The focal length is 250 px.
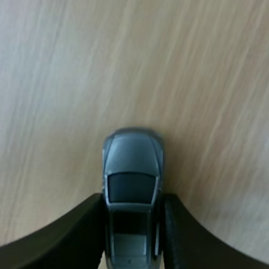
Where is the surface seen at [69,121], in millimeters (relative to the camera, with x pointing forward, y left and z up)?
(115, 29, 6)

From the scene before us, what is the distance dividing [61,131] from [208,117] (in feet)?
0.216

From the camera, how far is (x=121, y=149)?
97 millimetres

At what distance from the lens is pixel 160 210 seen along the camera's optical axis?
0.102 m

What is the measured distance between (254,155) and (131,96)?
0.190ft

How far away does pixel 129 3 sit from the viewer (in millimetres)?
99

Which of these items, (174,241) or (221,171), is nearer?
(174,241)

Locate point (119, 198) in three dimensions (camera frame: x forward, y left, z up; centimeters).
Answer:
(9.7, 0.6, -2.5)

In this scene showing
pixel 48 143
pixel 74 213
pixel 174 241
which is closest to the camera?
pixel 174 241

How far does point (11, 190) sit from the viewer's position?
0.426 ft

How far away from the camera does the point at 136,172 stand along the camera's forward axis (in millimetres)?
96

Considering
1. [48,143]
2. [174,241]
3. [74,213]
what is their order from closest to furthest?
[174,241], [74,213], [48,143]

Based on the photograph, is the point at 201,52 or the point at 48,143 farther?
the point at 48,143

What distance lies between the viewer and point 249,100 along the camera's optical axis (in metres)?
0.096

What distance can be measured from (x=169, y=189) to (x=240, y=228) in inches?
1.46

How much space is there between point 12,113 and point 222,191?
0.336ft

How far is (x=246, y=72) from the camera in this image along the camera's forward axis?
9.4cm

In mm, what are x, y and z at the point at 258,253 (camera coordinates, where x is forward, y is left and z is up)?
(108, -58, -56)

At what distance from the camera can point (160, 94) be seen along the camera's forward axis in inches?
4.09

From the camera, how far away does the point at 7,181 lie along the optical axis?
0.129 meters

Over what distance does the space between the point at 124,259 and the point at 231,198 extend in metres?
0.053

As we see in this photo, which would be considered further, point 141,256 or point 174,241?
point 141,256

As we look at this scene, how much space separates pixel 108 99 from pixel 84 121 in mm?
15
